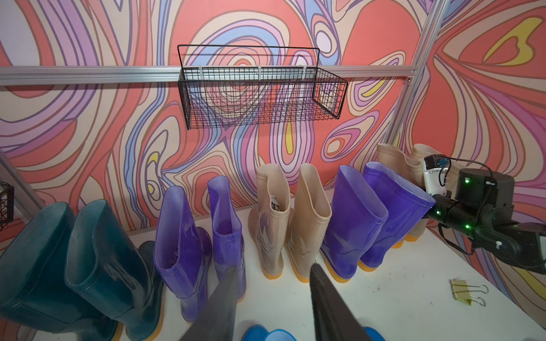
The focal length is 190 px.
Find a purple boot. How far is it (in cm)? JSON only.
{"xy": [228, 243], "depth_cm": 31.6}
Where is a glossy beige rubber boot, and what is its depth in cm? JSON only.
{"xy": [311, 212], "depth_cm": 37.0}
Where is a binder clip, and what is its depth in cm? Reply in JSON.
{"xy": [461, 291], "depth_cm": 50.2}
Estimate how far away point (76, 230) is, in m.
0.303
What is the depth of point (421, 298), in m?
0.498
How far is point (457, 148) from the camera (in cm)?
61.5
